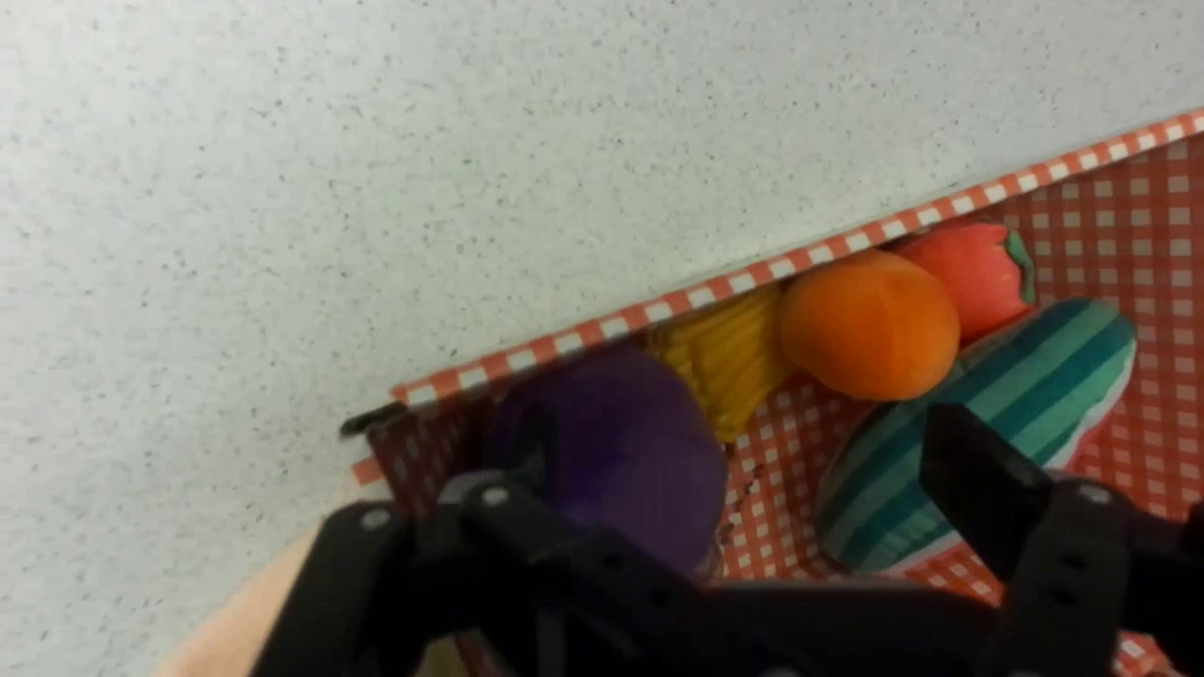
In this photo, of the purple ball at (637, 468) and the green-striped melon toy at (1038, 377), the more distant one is the green-striped melon toy.
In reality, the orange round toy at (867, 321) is 5.5 cm wide.
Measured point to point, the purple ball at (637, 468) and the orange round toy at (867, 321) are 8.9 cm apart.
